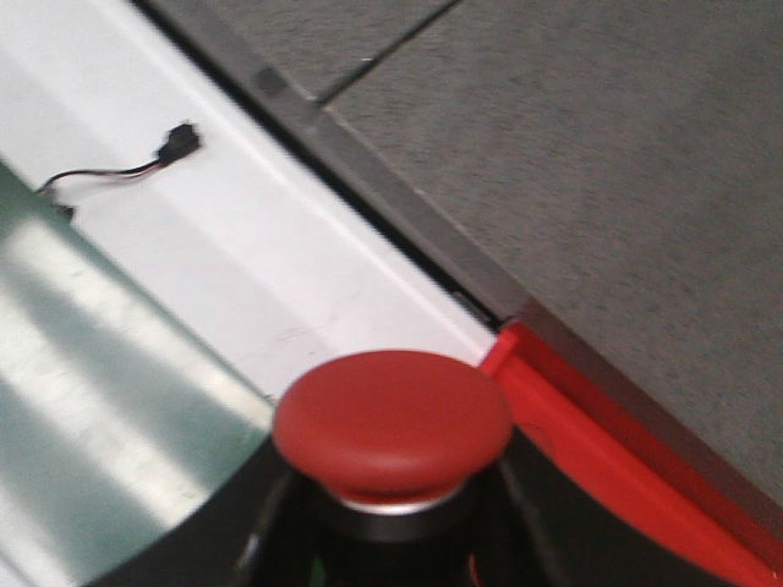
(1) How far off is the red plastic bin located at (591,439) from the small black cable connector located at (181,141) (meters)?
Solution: 0.417
